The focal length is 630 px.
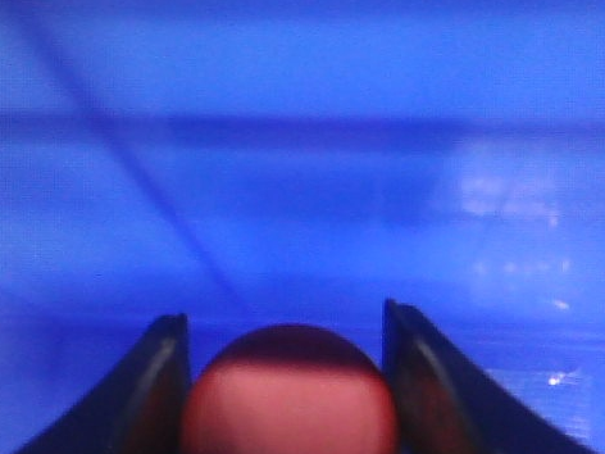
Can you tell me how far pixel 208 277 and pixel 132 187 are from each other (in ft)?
0.134

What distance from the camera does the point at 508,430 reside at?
0.081 m

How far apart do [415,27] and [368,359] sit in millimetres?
78

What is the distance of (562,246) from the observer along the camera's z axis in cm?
10.3

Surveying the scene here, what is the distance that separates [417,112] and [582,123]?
1.8 cm

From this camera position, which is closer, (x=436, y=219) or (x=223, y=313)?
(x=436, y=219)

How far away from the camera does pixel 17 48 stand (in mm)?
61

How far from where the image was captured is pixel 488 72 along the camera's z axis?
0.061m

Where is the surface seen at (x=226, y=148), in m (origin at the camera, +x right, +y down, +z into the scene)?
(-0.010, -0.010, 0.078)

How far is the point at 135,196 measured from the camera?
9.5 centimetres

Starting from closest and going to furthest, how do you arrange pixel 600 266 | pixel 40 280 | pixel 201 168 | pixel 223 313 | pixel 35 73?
pixel 35 73 < pixel 201 168 < pixel 600 266 < pixel 40 280 < pixel 223 313

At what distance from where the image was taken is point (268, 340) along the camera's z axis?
0.120 m

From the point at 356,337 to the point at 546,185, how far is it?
0.304ft

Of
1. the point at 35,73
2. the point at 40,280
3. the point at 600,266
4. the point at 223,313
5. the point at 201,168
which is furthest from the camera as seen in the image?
the point at 223,313

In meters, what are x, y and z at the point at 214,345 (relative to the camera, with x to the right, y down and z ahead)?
(-0.024, 0.032, 0.171)

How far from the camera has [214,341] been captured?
6.75 inches

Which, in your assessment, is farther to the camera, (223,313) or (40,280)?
(223,313)

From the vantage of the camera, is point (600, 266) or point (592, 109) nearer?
point (592, 109)

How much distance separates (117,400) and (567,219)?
7.0cm

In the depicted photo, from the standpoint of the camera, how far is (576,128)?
7.0cm

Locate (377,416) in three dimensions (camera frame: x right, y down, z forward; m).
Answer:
(0.013, 0.033, 0.113)

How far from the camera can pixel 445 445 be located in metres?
0.092
